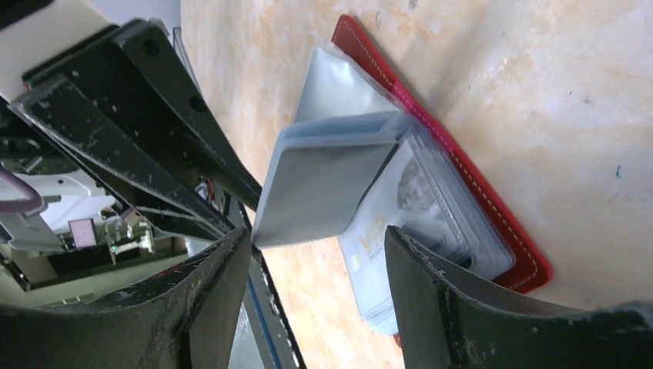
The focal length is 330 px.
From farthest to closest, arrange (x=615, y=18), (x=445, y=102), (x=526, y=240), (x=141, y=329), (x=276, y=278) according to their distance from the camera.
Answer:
1. (x=276, y=278)
2. (x=445, y=102)
3. (x=526, y=240)
4. (x=615, y=18)
5. (x=141, y=329)

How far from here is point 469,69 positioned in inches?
4.99

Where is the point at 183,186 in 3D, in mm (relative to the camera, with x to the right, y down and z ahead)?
(-71, 0, 164)

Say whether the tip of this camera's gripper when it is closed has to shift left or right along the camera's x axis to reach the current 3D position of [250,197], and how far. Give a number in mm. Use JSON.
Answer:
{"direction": "left", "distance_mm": 38}

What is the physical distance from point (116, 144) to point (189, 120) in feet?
0.118

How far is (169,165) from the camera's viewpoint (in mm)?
200

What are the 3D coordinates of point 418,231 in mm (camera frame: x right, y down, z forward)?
(38, 19, 139)

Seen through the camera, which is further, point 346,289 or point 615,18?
point 346,289

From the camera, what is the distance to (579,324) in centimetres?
4.1

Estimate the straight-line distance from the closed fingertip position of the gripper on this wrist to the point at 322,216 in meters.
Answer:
0.024

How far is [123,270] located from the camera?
4.019m

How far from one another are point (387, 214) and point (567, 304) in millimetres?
74

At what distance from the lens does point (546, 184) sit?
109 mm

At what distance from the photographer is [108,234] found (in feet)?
11.073

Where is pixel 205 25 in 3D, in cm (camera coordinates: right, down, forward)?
(-16.5, -21.9, 44.9)

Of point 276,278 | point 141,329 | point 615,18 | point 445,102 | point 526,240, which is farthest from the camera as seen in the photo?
point 276,278

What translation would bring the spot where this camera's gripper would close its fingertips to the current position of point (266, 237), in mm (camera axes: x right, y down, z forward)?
(-27, 6, 22)

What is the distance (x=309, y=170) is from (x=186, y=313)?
0.235 feet

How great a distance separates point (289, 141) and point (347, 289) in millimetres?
147

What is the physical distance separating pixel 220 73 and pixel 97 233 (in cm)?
377.0

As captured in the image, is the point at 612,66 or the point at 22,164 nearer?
the point at 612,66

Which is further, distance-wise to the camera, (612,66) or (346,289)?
(346,289)

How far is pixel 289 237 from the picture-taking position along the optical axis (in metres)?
0.180

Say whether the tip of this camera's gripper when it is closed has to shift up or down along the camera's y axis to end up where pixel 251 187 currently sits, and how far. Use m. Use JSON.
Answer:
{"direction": "up", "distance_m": 0.020}

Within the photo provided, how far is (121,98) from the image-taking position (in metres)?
0.166

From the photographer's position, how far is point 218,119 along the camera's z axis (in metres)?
0.465

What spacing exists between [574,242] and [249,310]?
0.421 metres
